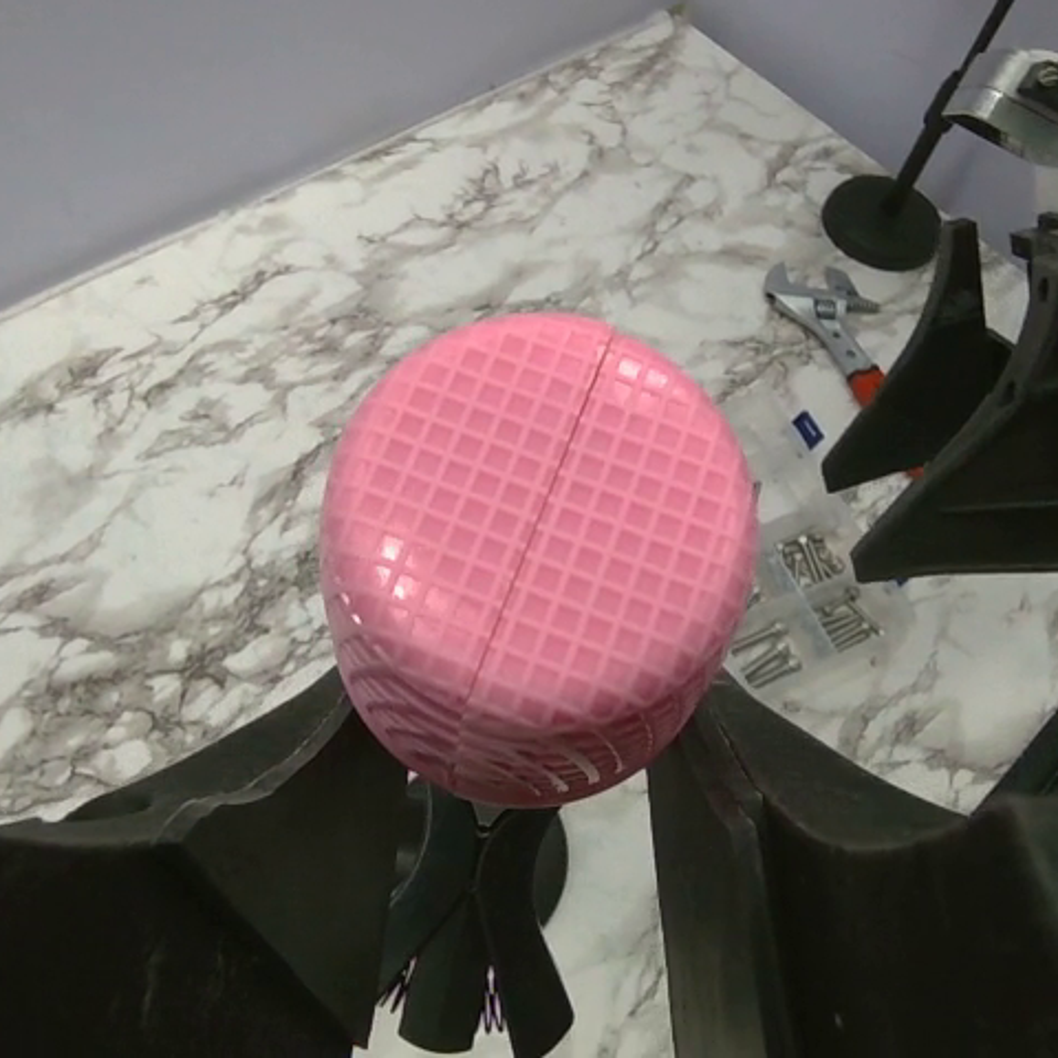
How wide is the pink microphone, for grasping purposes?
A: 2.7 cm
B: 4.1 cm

B

